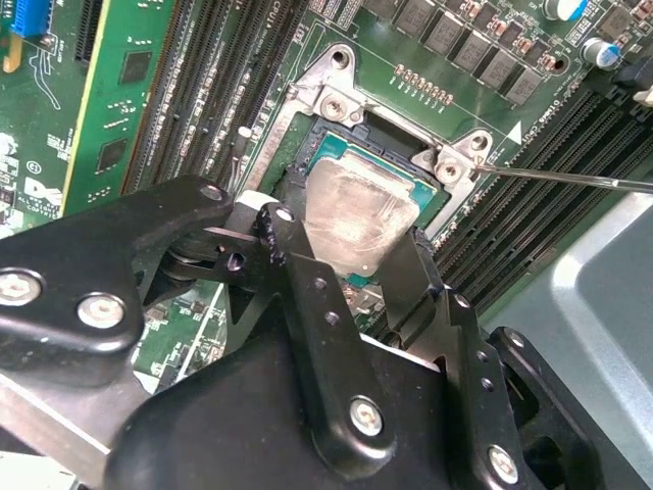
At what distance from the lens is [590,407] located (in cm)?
13.4

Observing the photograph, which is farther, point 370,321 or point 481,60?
point 370,321

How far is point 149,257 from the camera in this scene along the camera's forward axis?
81 mm

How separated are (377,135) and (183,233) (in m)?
0.078

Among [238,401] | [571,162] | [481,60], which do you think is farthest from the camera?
[571,162]

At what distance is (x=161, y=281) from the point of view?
9.5 cm

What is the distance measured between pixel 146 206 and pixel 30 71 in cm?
8.7

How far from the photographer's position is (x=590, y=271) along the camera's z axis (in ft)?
0.521

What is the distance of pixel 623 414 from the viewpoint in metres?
0.125

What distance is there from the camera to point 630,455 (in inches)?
4.68

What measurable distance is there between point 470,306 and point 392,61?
79 millimetres

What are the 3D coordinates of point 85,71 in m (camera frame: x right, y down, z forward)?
(-0.078, -0.056, 0.131)

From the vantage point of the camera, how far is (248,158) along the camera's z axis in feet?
0.476

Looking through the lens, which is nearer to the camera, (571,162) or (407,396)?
(407,396)

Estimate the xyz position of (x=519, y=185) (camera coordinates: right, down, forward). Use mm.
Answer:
(72, -21, 150)

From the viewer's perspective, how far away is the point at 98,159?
12.2 centimetres

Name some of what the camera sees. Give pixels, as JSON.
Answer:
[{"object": "thin locking lever", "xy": [571, 181]}]

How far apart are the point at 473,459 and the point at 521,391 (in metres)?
0.046
